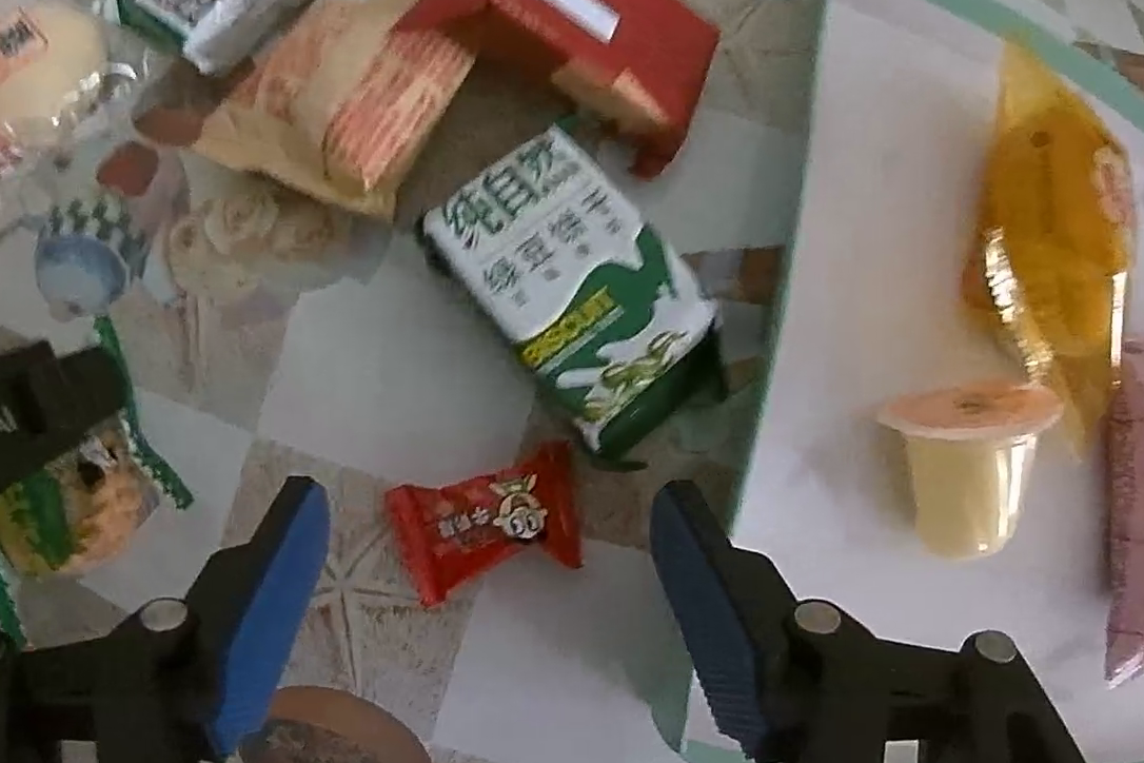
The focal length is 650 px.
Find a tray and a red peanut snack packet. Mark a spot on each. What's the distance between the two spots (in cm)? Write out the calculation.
Tray: at (872, 324), depth: about 15.1 cm
Red peanut snack packet: at (462, 529), depth: about 13.5 cm
Gap in the image plane: about 11.7 cm
Depth gap = 15.1 - 13.5 = 1.6 cm
Straight-line distance = sqrt(gap in the image plane^2 + depth gap^2) = sqrt(11.7^2 + 1.6^2) = 11.8 cm
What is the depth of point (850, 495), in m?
0.14
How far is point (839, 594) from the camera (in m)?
0.13
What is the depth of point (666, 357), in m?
0.13
